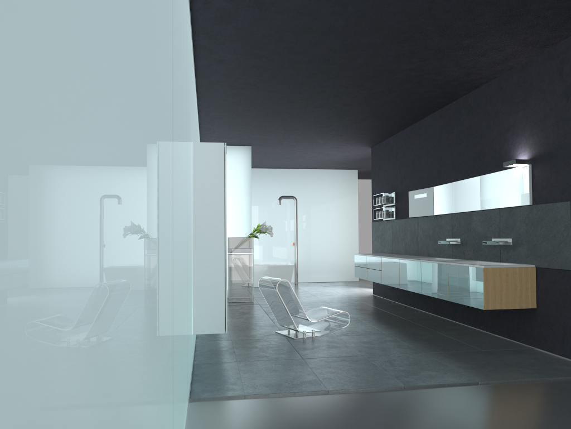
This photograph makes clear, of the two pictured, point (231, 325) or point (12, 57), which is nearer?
point (12, 57)

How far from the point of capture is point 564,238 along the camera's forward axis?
5.88 meters

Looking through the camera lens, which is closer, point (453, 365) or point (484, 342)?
point (453, 365)

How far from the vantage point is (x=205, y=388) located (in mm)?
4803

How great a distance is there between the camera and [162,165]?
1954 mm

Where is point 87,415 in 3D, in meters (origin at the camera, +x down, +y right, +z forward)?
(0.28, -0.29, 0.73)

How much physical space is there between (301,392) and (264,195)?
39.0ft

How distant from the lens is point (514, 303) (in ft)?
20.8

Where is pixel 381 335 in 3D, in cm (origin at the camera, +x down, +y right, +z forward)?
(164, 142, 732)

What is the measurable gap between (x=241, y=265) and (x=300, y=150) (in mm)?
3644

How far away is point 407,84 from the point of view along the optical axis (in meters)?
7.56

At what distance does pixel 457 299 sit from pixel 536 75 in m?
3.13

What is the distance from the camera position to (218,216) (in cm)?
575

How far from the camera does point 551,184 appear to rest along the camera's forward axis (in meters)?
6.11

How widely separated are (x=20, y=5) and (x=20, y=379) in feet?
1.16

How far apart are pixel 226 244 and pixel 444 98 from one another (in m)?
4.85

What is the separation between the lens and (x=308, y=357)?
237 inches

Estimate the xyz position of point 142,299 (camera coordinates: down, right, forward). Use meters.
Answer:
(0.20, -0.39, 1.34)

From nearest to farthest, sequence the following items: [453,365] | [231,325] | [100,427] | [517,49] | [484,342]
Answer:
1. [100,427]
2. [453,365]
3. [517,49]
4. [484,342]
5. [231,325]

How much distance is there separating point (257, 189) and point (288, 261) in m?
2.66

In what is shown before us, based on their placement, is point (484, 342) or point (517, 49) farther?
point (484, 342)

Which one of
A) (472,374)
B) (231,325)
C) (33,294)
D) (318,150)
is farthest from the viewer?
(318,150)

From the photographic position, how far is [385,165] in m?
11.8
